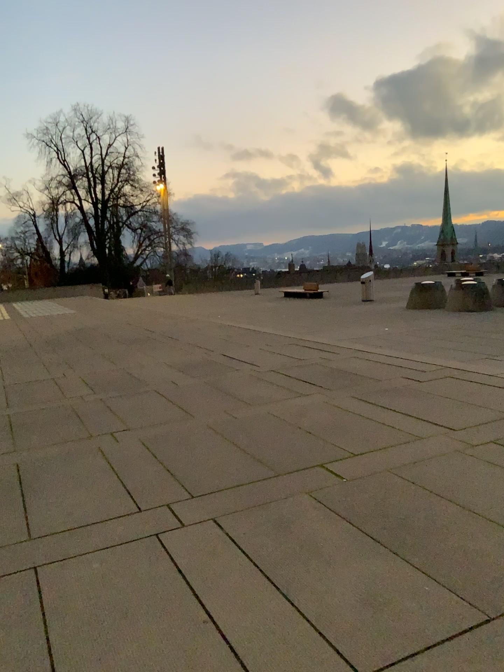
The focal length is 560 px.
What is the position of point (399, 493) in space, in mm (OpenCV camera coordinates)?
(1050, 1169, 3959)

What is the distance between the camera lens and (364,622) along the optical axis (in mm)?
2635

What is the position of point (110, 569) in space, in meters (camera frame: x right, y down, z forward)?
(-0.81, 1.39, 3.22)

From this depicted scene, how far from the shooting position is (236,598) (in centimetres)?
288

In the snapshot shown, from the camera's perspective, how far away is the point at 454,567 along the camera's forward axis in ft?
9.92

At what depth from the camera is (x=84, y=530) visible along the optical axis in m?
3.72

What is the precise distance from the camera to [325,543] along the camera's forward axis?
336 cm

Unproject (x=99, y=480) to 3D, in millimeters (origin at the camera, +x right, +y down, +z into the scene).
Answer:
(-1228, 1233, 4539)

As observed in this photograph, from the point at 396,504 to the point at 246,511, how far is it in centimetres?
102

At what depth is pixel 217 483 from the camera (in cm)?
437

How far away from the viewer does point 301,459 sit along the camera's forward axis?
4746 mm

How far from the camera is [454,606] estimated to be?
8.89ft

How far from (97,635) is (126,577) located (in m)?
0.47

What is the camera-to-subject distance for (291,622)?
8.75 feet
